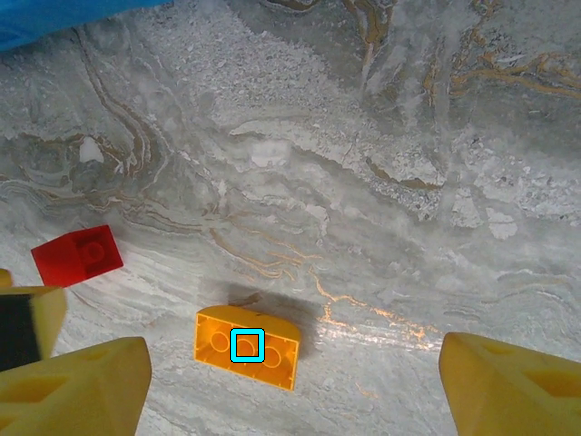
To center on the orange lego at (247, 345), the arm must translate left.
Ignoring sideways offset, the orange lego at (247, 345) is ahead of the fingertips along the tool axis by 9 centimeters.
